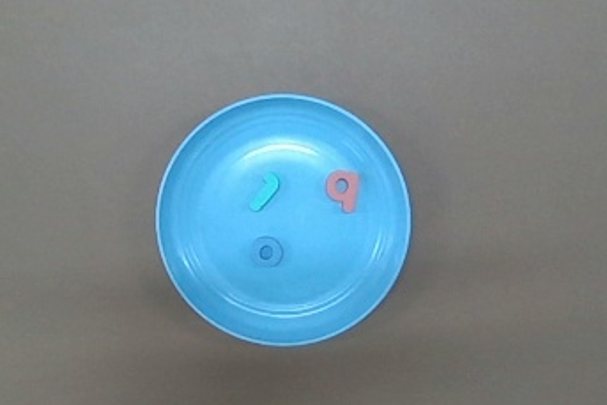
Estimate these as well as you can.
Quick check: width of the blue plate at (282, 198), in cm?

About 19.7 cm.

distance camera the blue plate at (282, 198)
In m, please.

About 0.546 m.

